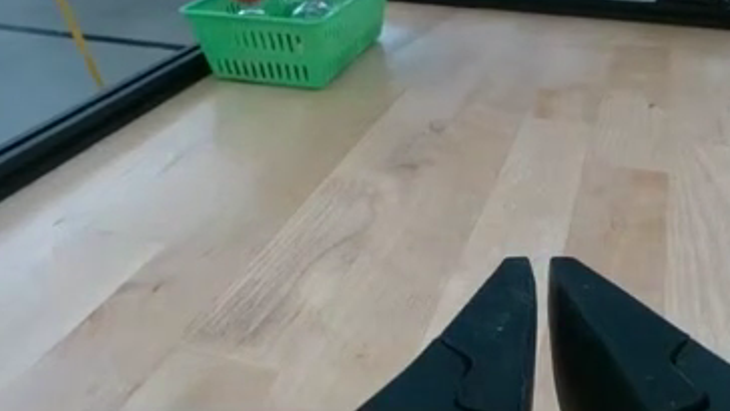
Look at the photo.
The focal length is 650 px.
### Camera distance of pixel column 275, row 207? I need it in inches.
Relative to the camera, pixel column 275, row 207 sits at a depth of 14.0 inches.

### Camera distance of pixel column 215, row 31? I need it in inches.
Relative to the camera, pixel column 215, row 31 sits at a depth of 18.8 inches.

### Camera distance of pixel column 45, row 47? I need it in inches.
Relative to the camera, pixel column 45, row 47 sits at a depth of 120.7 inches.

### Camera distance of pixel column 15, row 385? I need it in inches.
Relative to the camera, pixel column 15, row 385 sits at a depth of 10.6 inches.

